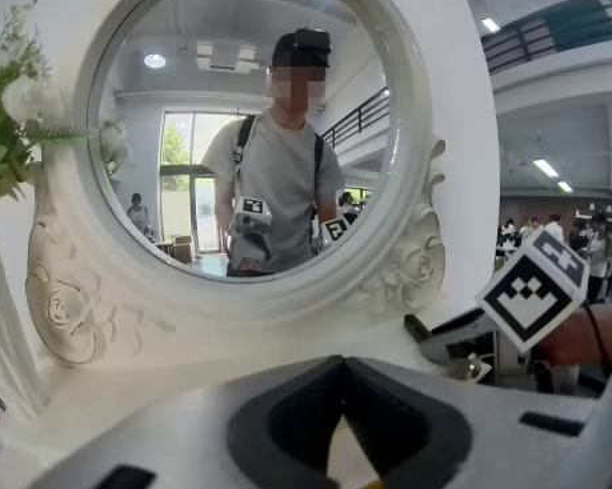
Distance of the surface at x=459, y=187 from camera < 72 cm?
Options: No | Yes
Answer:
Yes
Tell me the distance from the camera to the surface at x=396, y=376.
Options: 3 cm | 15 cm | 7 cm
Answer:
7 cm
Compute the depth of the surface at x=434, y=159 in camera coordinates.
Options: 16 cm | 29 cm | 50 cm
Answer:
29 cm
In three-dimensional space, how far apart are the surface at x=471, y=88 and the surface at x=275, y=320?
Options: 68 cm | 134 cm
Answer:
68 cm
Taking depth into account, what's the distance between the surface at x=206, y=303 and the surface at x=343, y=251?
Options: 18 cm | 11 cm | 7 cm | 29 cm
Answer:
18 cm
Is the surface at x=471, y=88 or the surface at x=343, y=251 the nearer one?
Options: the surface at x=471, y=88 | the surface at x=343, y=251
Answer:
the surface at x=343, y=251
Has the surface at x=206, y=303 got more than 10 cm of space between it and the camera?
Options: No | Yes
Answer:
Yes
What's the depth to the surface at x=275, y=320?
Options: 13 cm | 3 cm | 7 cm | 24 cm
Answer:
24 cm
